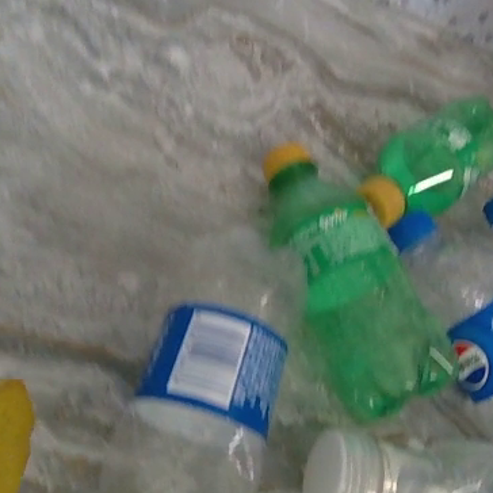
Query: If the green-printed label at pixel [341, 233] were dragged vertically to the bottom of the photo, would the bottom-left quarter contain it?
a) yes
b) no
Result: b
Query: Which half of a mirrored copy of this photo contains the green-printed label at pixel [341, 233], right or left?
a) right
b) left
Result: b
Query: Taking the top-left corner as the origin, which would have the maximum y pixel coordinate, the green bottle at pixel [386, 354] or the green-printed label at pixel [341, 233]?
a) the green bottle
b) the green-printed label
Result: a
